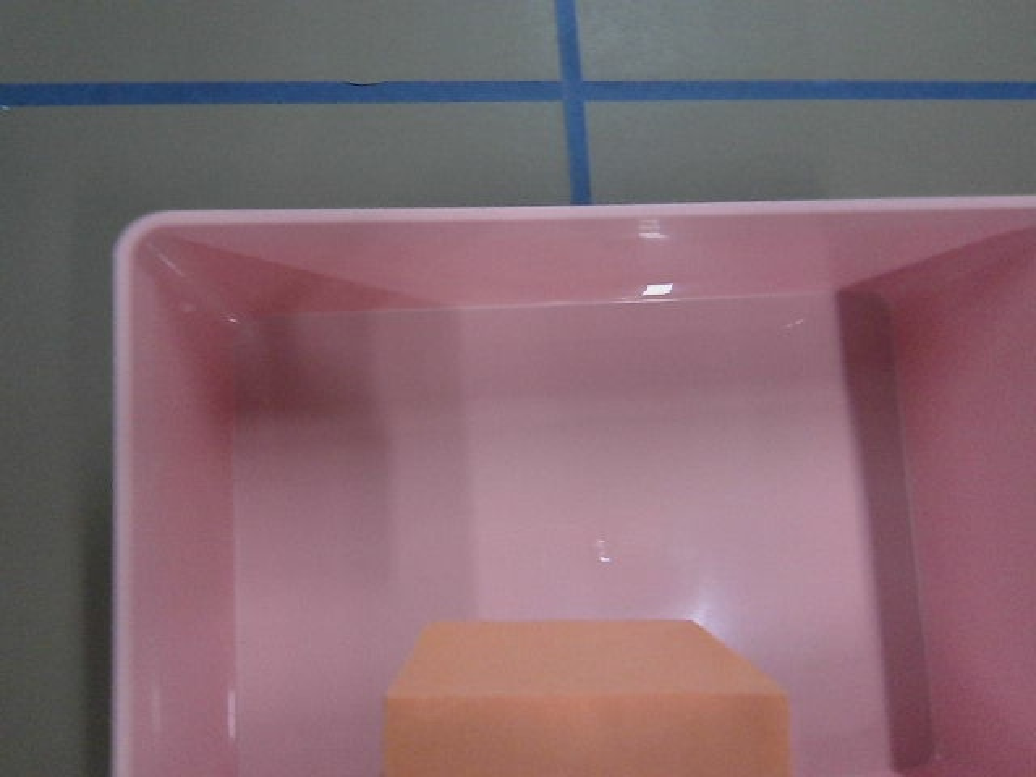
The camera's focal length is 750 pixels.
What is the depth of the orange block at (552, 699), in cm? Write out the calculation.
Physical span ≈ 6.2 cm
Edge pixels: (387, 699), (785, 699)
Apparent span = 785 - 387 = 398 px
Depth = focal length * physical span / apparent span = 750 * 6.2 / 398 = 11.7 cm
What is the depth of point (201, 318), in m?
0.281
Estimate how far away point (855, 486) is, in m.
0.352
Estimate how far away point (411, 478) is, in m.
0.321
